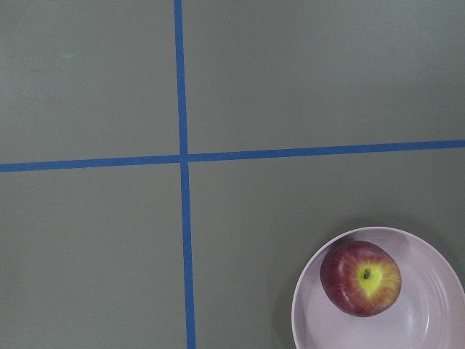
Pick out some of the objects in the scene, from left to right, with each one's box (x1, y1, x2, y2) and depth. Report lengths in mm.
pink bowl: [291, 227, 465, 349]; 398 mm
red apple: [320, 241, 402, 317]; 339 mm

